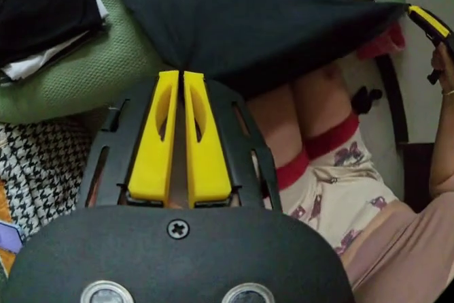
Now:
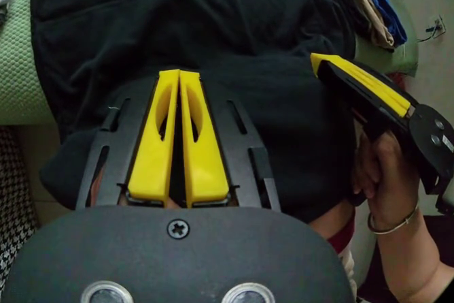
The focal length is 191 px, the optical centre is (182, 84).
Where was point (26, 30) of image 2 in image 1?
[130, 32]
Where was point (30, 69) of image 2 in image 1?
[140, 56]
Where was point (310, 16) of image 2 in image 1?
out of view
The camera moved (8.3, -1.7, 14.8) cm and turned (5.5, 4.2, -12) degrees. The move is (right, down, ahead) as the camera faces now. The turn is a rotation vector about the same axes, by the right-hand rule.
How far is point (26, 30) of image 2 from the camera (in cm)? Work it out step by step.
Same point in image 1: (130, 32)
Lens distortion: too large to triangulate
Estimated depth ≈ 17.2 cm
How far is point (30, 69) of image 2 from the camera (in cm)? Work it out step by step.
Same point in image 1: (140, 56)
Lens distortion: too large to triangulate
Estimated depth ≈ 17.4 cm
